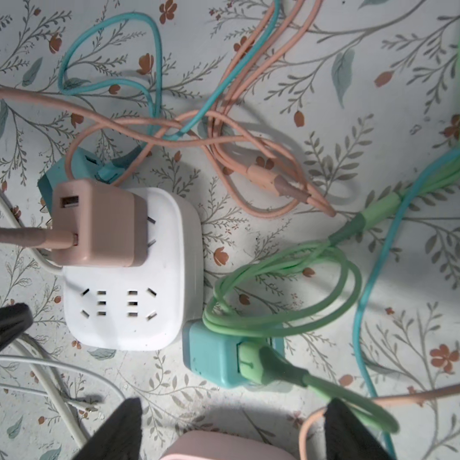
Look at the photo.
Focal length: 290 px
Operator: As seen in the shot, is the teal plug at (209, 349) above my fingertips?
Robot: yes
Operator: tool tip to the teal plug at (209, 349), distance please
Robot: 1.9 inches
